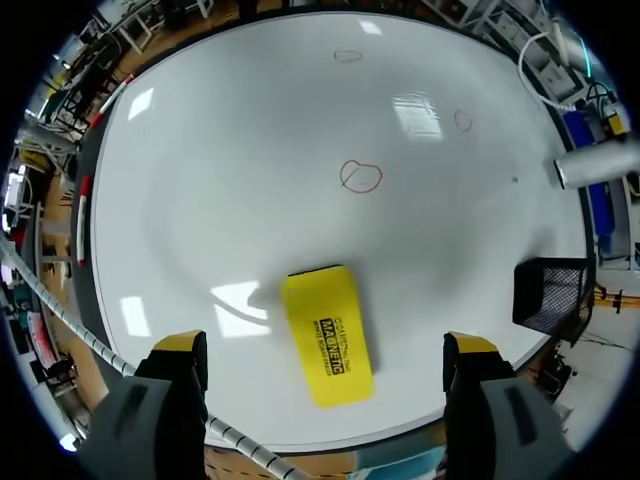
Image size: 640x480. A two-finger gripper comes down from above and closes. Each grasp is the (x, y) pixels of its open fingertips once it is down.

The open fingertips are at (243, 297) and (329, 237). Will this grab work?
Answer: No

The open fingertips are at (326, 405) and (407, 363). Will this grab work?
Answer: No

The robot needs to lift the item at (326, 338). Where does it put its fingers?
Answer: [[286, 346], [374, 327]]

